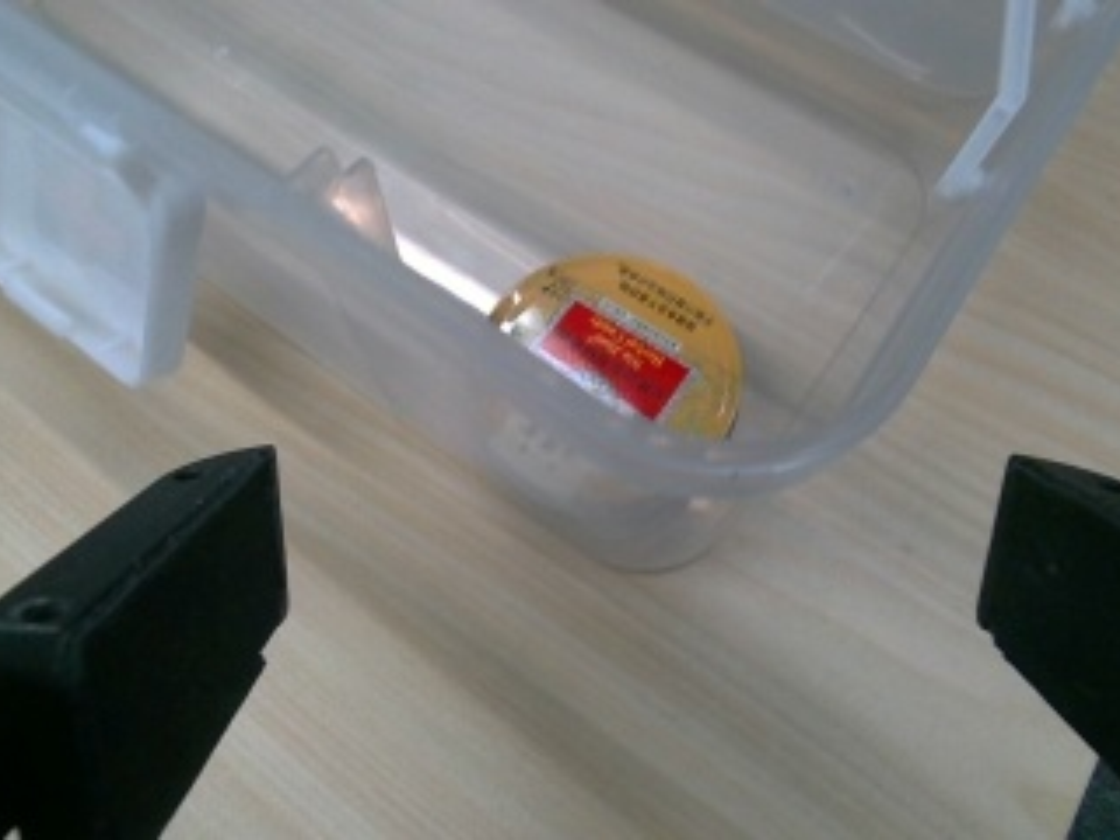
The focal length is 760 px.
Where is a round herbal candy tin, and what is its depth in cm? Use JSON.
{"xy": [603, 313], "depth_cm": 20.6}
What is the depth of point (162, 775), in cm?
6.8
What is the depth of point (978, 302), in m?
0.240
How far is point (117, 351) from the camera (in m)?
0.169
